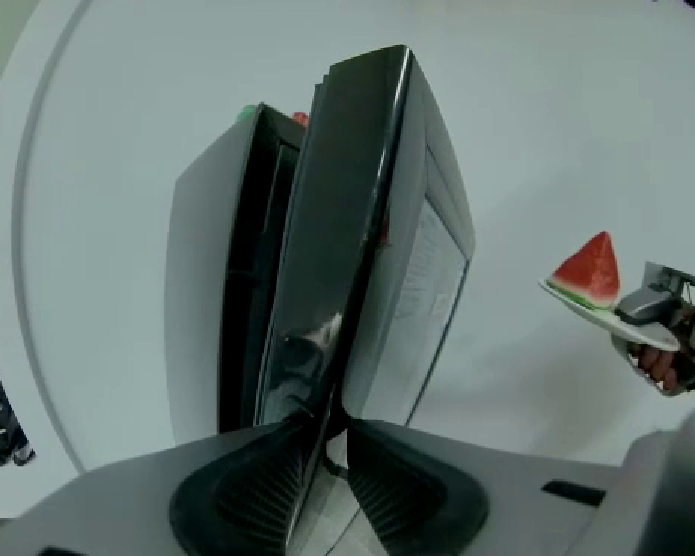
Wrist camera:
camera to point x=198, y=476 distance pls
3.6 centimetres.
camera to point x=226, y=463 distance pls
4.5 centimetres.
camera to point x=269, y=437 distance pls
6.8 centimetres.
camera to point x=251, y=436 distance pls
6.5 centimetres.
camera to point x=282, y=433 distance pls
7.4 centimetres.
